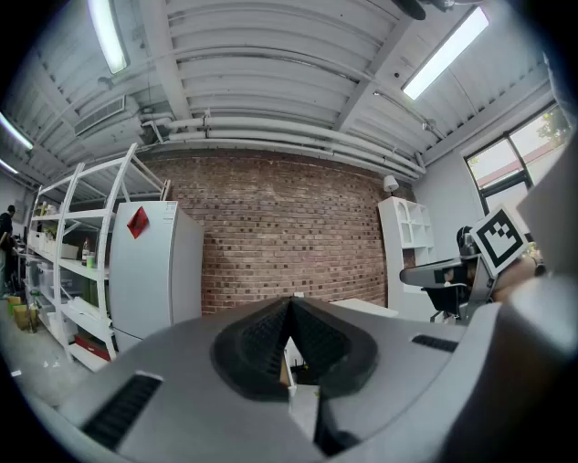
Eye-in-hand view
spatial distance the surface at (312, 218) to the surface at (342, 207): 0.44 metres
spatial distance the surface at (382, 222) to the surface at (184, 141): 2.55 metres
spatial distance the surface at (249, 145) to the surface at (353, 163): 1.46 metres
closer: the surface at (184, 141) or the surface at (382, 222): The surface at (184, 141)
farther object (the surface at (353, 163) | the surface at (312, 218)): The surface at (353, 163)
